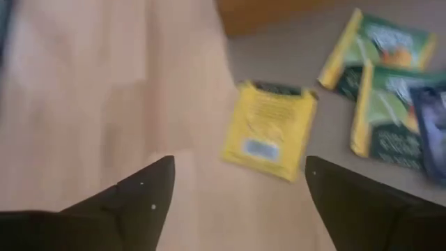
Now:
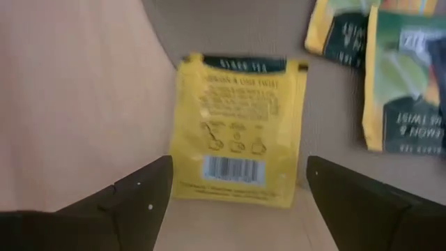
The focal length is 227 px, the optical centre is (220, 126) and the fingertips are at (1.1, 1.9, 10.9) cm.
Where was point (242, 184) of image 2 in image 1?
[264, 160]
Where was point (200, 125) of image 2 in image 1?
[246, 122]
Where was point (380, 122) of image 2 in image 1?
[367, 136]
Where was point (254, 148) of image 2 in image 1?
[276, 140]
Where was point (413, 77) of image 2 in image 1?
[396, 109]
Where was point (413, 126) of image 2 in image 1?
[394, 142]
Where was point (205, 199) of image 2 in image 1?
[241, 164]
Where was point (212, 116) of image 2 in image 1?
[254, 117]
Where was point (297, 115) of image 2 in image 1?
[304, 123]
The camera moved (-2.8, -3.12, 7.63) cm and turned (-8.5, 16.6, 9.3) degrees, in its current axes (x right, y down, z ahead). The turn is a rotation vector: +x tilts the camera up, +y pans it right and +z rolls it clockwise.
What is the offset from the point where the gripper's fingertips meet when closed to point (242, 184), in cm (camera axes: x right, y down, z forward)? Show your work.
Match in image 1: (264, 160)
Lens distortion: small
Without the rotation = (264, 160) rotated by (8.5, -16.6, -9.3) degrees = (200, 124)
Disparity in y = 124 - 184 = -60 px
Pixels from centre = 124 - 126 = -2 px
Depth = (focal length * move down - pixels from centre * move ahead) / disparity = (227 * (-3.12) - (-2) * 7.63) / (-60) = (-708.24 - (-15.26)) / (-60) = -692.98 / (-60) = 11.5 cm
Right of the camera = (x - centre x) * depth / focal length = (242 - 220) * 11.5 / 227 = 1.1 cm
Down from the camera = (y - centre y) * depth / focal length = (184 - 126) * 11.5 / 227 = 2.9 cm
From the fingertips = (right, down, depth) - fingertips = (1.1, 2.9, 11.5) - (1.1, 1.9, 10.9) = (0.0, 1.0, 0.6) cm
Between the fingers? maybe
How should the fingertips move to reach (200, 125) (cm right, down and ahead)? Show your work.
Match in image 1: (246, 122)
Lens distortion: small
Without the rotation = (246, 122) rotated by (8.5, -16.6, -9.3) degrees = (176, 89)
Disparity in y = 89 - 125 = -36 px
Pixels from centre = 89 - 126 = -37 px
Depth = (focal length * move down - pixels from centre * move ahead) / disparity = (227 * (-3.12) - (-37) * 7.63) / (-36) = (-708.24 - (-282.31)) / (-36) = -425.93 / (-36) = 11.8 cm
Right of the camera = (x - centre x) * depth / focal length = (200 - 220) * 11.8 / 227 = -1.0 cm
Down from the camera = (y - centre y) * depth / focal length = (125 - 126) * 11.8 / 227 = -0.1 cm
From the fingertips = (right, down, depth) - fingertips = (-1.0, -0.1, 11.8) - (1.1, 1.9, 10.9) = (-2.1, -2.0, 0.9) cm
Between the fingers? no
